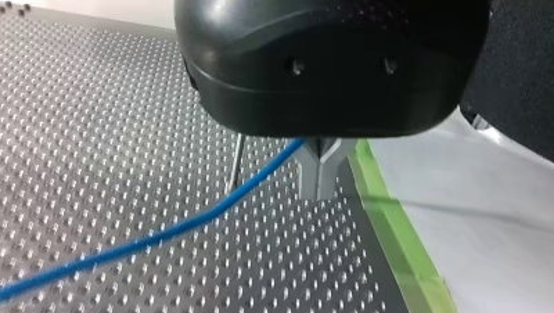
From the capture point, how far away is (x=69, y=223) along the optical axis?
37.9cm

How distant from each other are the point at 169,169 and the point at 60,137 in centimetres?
12.8

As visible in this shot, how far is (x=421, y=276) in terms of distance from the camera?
0.412 meters

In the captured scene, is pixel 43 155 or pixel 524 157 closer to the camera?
pixel 43 155

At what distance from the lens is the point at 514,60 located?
76.6 cm

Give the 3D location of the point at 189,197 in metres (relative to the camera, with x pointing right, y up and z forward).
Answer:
(-0.091, -0.043, 0.438)

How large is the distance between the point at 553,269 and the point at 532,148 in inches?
12.86

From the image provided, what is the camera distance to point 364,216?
47.1cm

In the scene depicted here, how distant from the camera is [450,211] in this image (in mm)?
520

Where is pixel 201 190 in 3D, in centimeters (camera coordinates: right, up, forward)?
(-8.1, -3.6, 45.2)

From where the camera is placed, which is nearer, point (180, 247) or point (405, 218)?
point (180, 247)

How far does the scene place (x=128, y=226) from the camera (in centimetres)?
39.0

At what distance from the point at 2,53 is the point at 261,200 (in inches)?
17.52

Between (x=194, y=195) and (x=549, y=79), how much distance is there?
623 mm

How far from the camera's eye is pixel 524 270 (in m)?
0.454

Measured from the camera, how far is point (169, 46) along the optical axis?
2.465 ft

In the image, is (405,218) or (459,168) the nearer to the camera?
(405,218)

